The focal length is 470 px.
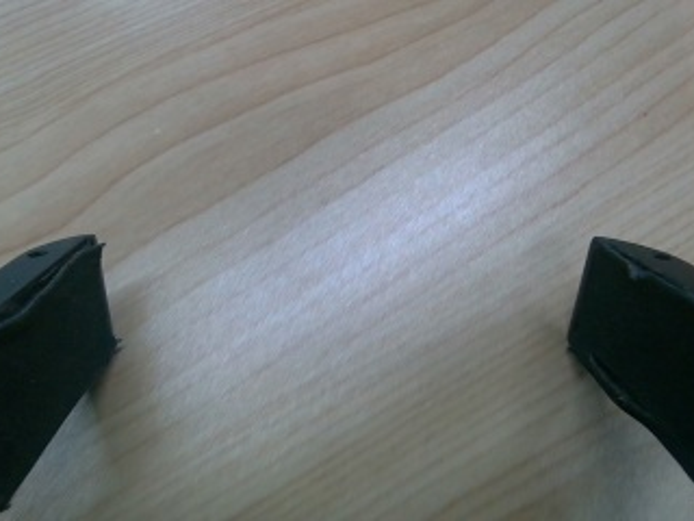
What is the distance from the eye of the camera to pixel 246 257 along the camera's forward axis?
103mm

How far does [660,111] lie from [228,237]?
0.116 meters

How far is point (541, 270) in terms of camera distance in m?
0.108

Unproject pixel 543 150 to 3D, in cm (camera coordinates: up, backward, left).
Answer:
(2.7, -12.1, -4.8)

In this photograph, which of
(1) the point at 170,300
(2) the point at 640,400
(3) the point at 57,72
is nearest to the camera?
(2) the point at 640,400

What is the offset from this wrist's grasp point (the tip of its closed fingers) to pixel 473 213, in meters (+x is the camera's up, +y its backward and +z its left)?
(0.013, 0.000, -0.028)

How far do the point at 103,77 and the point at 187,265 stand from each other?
0.197ft

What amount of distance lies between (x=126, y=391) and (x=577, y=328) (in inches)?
3.60

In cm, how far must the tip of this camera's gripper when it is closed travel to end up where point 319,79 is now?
5.2

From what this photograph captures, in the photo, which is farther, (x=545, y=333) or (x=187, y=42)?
(x=187, y=42)

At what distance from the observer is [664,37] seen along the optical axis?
5.49 inches

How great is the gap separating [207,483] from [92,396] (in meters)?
0.029

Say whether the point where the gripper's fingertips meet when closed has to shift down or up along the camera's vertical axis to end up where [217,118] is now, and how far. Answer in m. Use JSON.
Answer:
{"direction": "up", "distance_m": 0.038}

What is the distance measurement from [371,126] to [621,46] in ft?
0.252

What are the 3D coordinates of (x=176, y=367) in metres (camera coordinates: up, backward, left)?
(-0.022, -0.093, 0.035)

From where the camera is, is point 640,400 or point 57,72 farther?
point 57,72

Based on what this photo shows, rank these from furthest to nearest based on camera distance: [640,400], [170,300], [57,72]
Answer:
[57,72] → [170,300] → [640,400]

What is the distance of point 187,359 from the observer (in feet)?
0.307

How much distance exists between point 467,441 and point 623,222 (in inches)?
2.52

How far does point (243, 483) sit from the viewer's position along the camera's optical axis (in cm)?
8.6

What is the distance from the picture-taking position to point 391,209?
0.111 m

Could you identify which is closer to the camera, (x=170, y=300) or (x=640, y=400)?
(x=640, y=400)

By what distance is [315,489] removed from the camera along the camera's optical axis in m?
0.087

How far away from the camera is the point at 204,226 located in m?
0.105

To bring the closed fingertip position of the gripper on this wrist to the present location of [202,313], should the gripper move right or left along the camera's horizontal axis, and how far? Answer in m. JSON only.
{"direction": "left", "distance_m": 0.032}

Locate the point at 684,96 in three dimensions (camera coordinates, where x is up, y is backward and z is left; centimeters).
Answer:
(4.3, -13.1, -8.9)

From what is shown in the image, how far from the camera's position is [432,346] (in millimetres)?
99
